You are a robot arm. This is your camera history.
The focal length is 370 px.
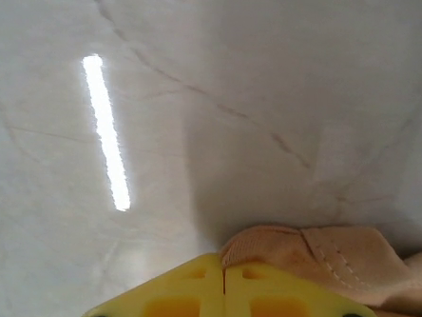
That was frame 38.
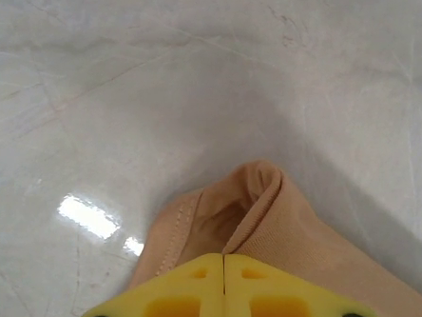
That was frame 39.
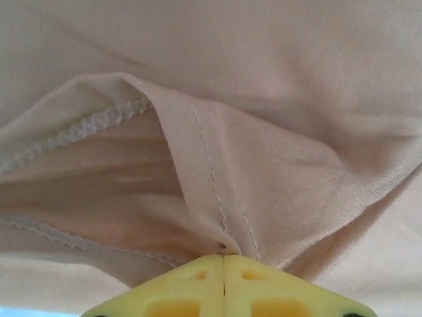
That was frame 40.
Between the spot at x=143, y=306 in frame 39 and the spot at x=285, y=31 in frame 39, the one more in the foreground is the spot at x=143, y=306 in frame 39.
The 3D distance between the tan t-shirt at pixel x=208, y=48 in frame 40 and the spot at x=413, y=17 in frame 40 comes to 5.8 cm.
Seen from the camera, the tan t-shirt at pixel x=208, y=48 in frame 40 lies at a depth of 10.1 cm.
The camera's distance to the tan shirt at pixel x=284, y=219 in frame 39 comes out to 12.0 cm.
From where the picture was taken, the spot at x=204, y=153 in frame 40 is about 10.1 cm away.
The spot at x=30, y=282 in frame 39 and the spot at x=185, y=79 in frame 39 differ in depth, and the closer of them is the spot at x=185, y=79 in frame 39.
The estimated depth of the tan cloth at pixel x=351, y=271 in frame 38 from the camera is 9.0 cm.
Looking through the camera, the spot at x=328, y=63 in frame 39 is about 12.1 cm away.
